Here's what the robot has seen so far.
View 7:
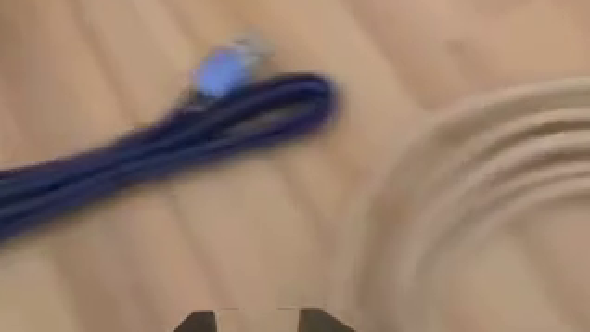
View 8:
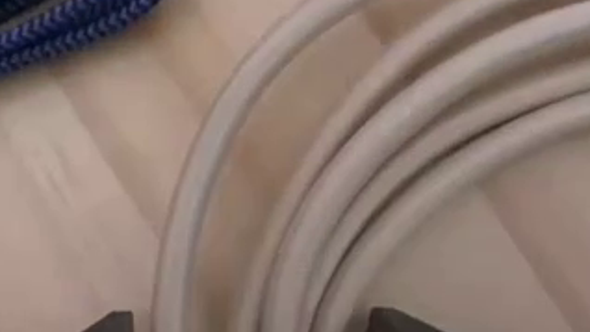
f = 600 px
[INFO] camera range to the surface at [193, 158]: 100 mm
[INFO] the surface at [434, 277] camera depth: 107 mm
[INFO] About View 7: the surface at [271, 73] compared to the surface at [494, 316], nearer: the surface at [494, 316]
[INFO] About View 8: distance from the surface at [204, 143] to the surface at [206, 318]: 31 mm
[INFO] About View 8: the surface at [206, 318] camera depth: 104 mm
